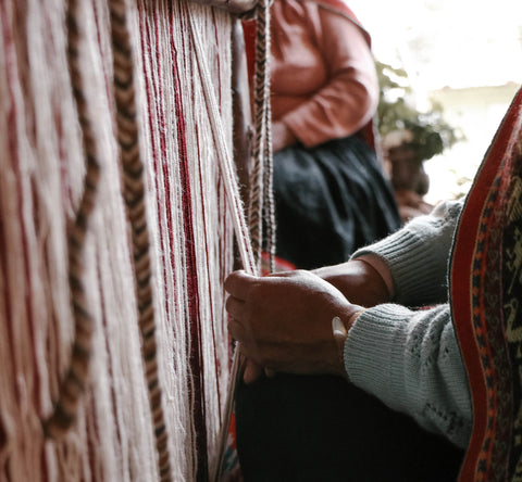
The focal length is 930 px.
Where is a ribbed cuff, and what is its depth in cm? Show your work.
Position in the image: (378, 352)
Edge pixels: (377, 396), (380, 305)
Apparent size = √((380 − 377)² + (396 − 305)²) = 91 px
Real size ≈ 9.5 cm
Depth = focal length × real size / apparent size = 930 × 9.5 / 91 = 97.1 cm
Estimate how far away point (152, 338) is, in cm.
76.9
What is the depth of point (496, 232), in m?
0.878
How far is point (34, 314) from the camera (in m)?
0.717
